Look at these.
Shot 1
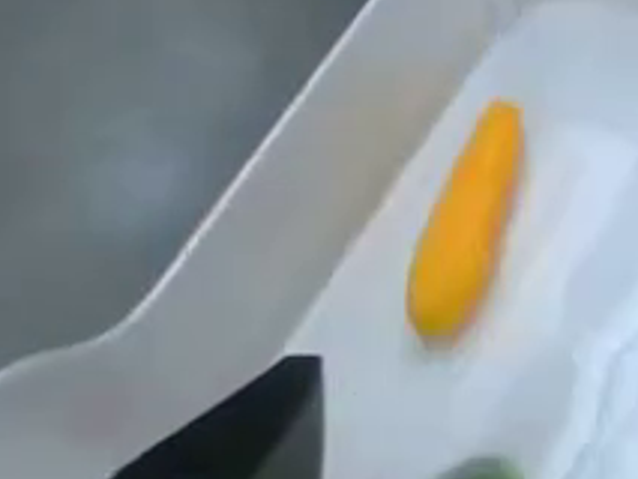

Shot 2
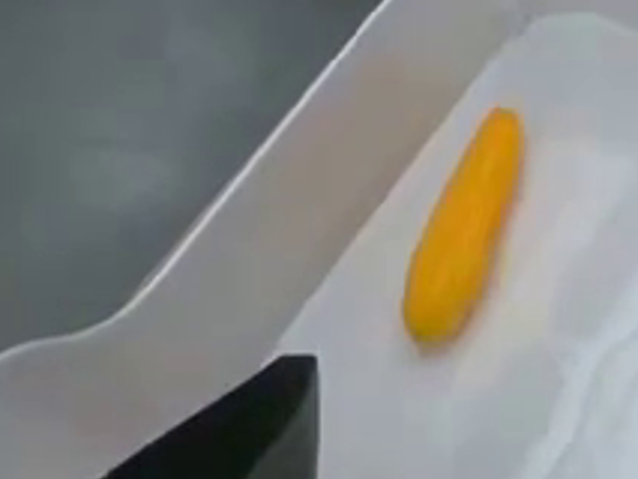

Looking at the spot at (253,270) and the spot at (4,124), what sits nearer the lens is the spot at (253,270).
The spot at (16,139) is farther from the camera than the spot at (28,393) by 1.2 meters.
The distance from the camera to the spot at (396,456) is 0.2 meters.
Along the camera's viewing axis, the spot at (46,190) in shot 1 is 1.3 meters out.
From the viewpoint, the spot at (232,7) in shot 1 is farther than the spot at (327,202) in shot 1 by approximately 1.1 meters.
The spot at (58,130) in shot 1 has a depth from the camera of 1.3 meters.
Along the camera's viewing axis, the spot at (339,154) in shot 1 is 0.2 meters out.
